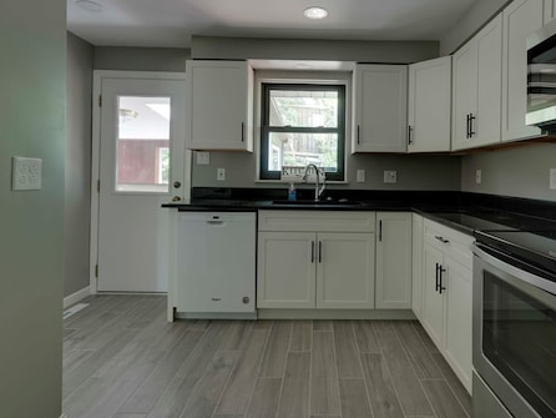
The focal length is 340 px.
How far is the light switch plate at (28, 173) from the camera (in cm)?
125.8
